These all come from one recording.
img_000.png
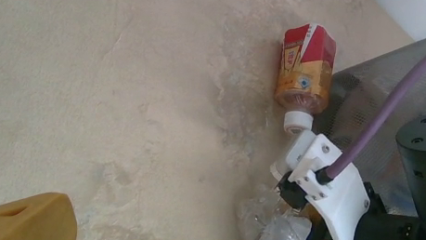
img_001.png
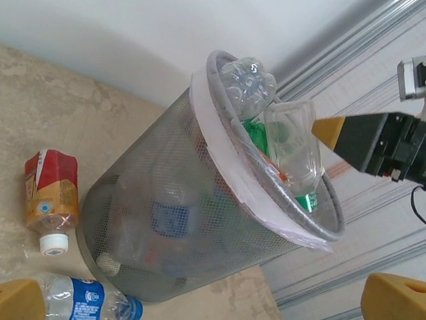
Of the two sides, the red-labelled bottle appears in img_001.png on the left.
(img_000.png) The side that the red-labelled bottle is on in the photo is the right.
